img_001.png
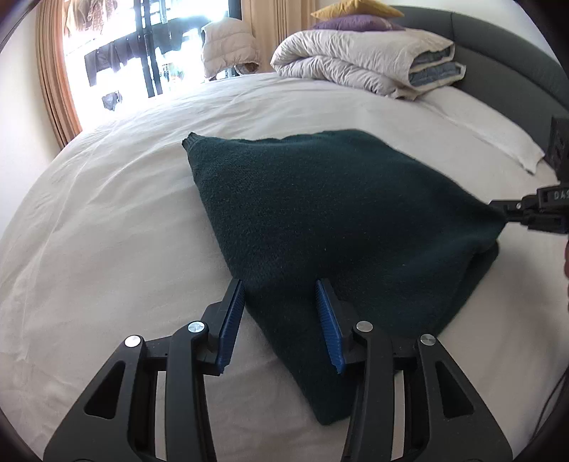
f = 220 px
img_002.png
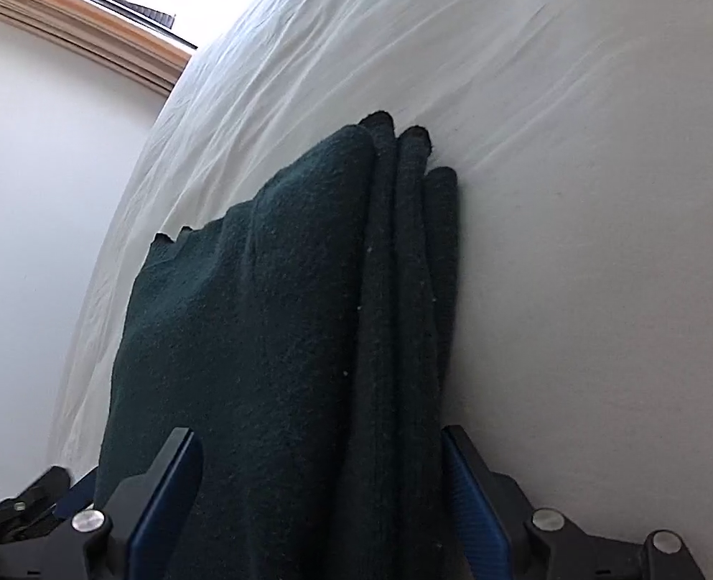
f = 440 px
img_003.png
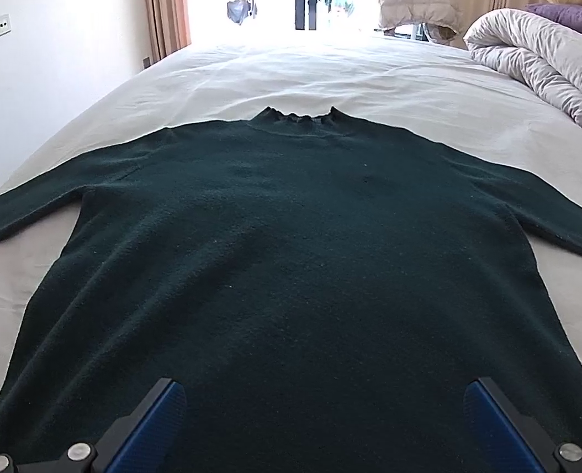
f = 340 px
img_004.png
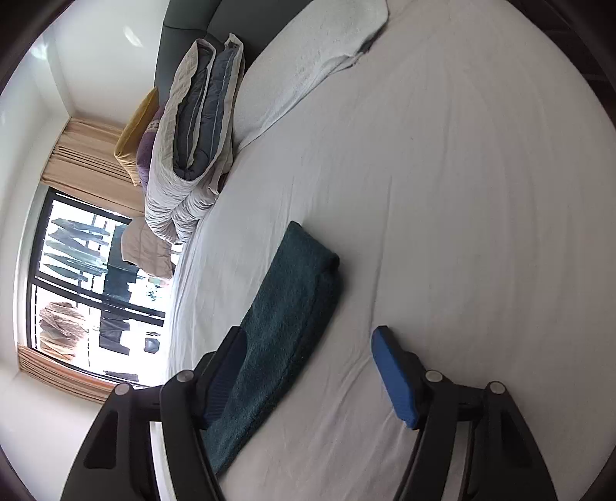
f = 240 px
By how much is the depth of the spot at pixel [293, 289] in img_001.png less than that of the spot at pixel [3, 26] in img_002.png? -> 1.307 metres
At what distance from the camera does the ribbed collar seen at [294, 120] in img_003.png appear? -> Around 0.459 metres
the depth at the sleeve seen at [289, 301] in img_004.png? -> Around 0.185 metres
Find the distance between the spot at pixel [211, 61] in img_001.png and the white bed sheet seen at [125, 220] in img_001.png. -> Around 1.889 metres
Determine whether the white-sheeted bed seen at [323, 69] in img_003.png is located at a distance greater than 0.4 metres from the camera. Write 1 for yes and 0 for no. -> 1
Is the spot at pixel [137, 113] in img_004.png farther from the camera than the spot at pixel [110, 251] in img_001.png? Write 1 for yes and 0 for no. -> 1
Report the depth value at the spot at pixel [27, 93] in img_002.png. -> Around 1.461 metres
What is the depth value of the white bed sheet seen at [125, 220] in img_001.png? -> Around 0.175 metres
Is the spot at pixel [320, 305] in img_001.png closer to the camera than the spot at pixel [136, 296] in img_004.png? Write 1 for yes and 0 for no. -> 1
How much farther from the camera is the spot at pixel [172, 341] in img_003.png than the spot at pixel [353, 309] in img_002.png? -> 0.076 metres
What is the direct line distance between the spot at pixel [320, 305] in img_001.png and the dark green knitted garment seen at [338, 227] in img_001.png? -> Around 0.062 metres
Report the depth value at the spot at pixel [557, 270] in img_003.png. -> Around 0.254 metres
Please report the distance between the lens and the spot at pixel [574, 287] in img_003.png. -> Around 0.237 metres
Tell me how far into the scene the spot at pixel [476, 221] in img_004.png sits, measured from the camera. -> Around 0.092 metres
